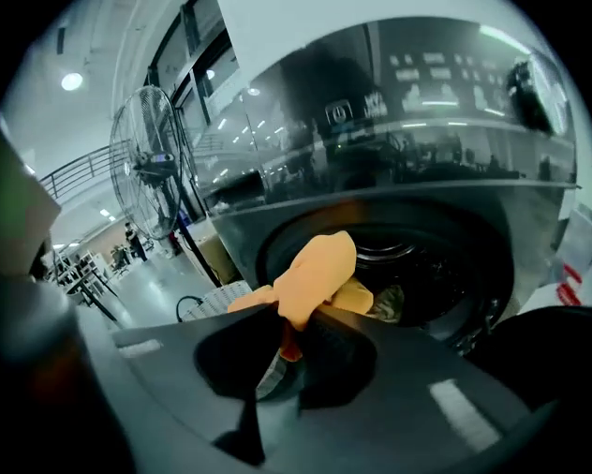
What's the straight distance from pixel column 249, row 242 over to pixel column 357, row 123, in meters? Answer: 0.208
What is the distance between the camera and pixel column 279, row 182, in meters? Answer: 0.137
Checking: how far is pixel column 357, row 123 from my camera right now, in meters? Answer: 0.078
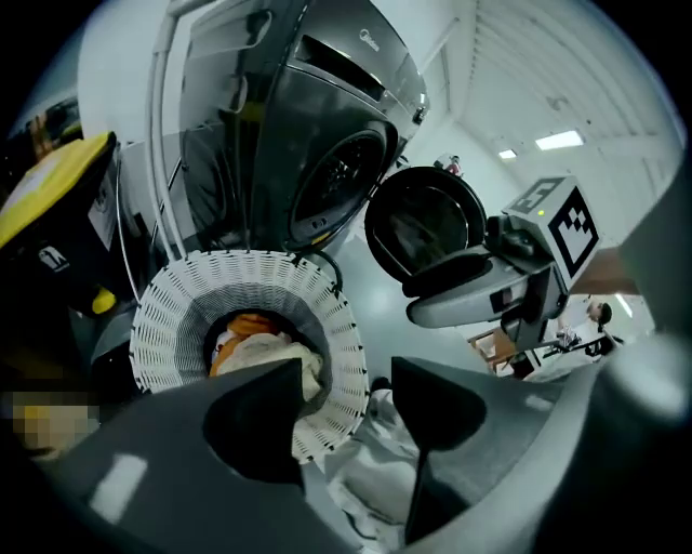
What's the straight distance from pixel column 479, row 343 over to pixel column 378, row 314, in meters? Answer: 1.424
What is the distance between the camera and pixel column 378, row 314, in meters? Answer: 0.861
Checking: how far is pixel column 418, row 346 from my camera right now, in meters? Answer: 0.864
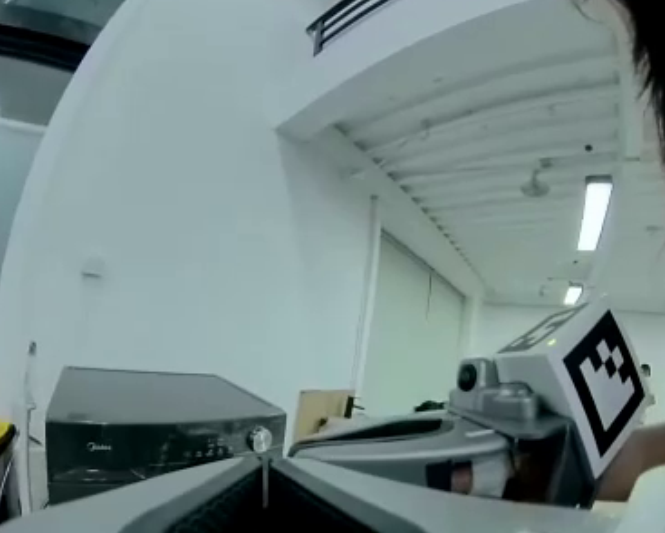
What's the straight distance from pixel column 477, row 249 over to the machine located at column 156, row 426, in meters? Answer: 4.117
What is the distance between the camera and the machine located at column 156, row 426, in meters? Answer: 0.395
Checking: how far is pixel column 433, row 361 from my camera right now, in meters? Answer: 3.852
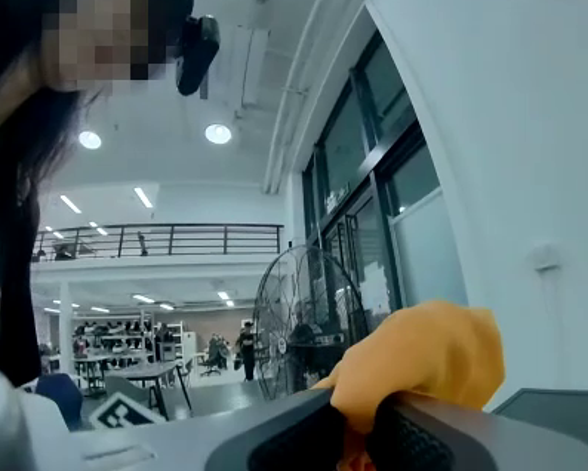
What's the straight distance from pixel column 200, row 259 over to pixel column 326, row 89, in meters? Answer: 3.929
What is the distance between the camera and pixel column 200, row 259, in meters? Answer: 4.814
Checking: how far is pixel column 520, row 171 from my camera right now, in meters? Answer: 0.565
